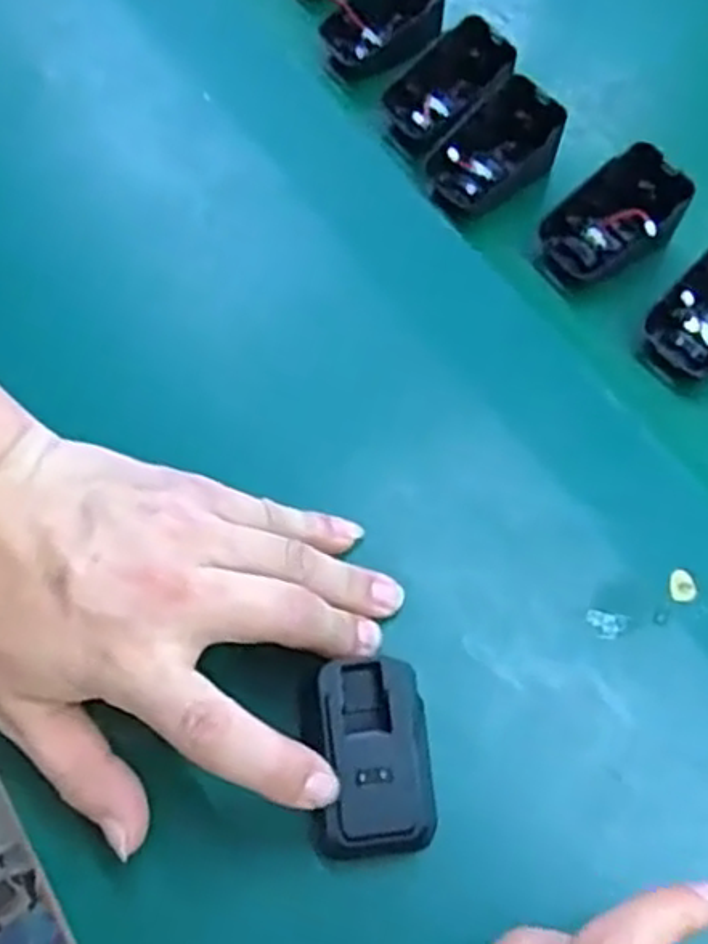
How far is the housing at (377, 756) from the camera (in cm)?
33.8
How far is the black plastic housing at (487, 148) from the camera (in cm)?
48.9
